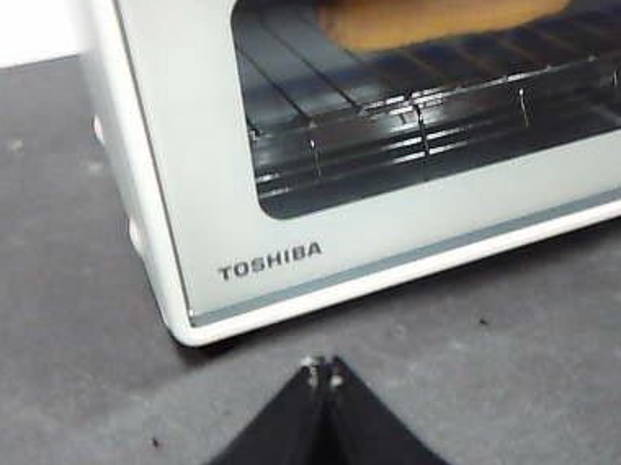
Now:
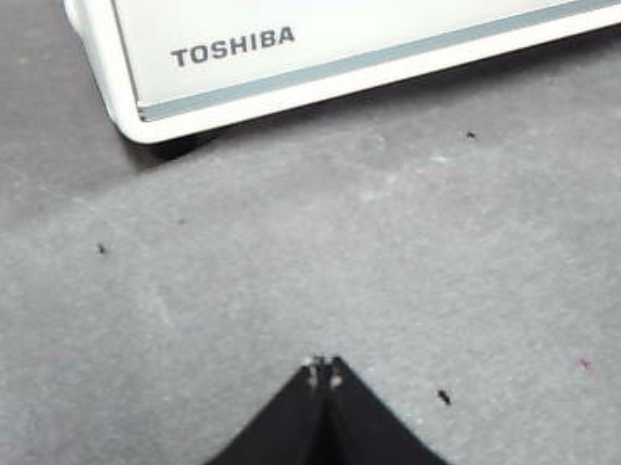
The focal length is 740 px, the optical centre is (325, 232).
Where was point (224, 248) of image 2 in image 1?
hidden
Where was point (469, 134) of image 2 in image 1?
[482, 322]
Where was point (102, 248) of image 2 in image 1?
[156, 442]
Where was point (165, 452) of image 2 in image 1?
out of view
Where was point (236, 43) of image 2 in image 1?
[272, 258]
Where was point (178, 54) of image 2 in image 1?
[224, 271]
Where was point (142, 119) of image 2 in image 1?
[193, 326]
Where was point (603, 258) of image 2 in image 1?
[611, 437]
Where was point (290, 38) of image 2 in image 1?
[317, 251]
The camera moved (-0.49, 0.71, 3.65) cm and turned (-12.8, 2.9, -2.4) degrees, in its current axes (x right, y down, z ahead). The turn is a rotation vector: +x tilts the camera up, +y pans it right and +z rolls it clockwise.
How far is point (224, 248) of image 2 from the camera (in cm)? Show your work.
In image 1: hidden, so can't triangulate
Depth ~ 24.9 cm
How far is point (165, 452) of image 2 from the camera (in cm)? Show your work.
In image 1: out of view, so can't triangulate
Depth ~ 19.7 cm
